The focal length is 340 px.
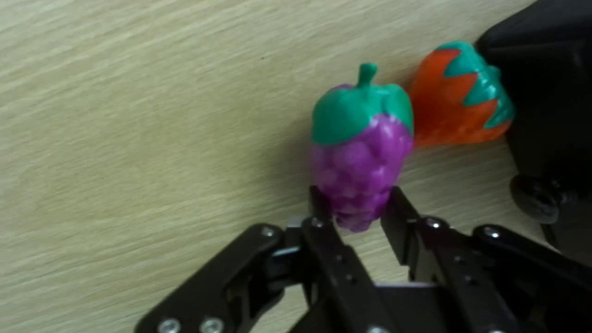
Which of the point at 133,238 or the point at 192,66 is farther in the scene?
the point at 133,238

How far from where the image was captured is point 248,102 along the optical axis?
0.163 metres

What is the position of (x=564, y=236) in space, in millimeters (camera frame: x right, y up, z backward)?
(139, -35, -176)

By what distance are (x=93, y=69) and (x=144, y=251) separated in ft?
0.310

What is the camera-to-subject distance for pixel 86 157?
16.5cm

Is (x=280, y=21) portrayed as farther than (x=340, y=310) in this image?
Yes

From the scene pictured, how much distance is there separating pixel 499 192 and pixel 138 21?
203mm

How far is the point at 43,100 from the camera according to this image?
15.5 cm

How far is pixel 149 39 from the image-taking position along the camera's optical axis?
15.1cm

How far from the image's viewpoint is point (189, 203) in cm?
17.7

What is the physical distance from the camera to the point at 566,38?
116 mm

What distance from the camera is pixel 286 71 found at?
160mm

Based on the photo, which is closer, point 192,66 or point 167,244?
point 192,66

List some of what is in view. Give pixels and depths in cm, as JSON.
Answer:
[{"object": "red toy", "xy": [451, 104], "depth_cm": 13.9}]

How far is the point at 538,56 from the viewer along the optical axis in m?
0.127

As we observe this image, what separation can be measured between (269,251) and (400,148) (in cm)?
6.1

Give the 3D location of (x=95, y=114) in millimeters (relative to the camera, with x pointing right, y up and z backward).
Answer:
(-93, 25, -159)

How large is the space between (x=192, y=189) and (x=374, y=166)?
0.096 m
